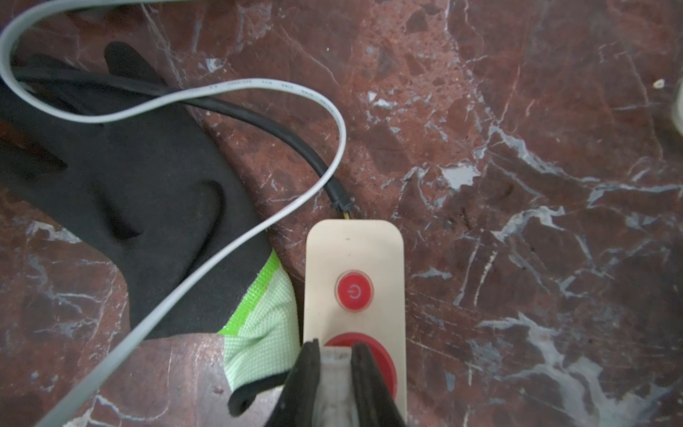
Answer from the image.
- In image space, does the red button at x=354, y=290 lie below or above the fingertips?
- above
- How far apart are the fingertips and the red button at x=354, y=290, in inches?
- 1.0 inches
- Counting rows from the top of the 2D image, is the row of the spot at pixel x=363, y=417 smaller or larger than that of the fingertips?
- larger
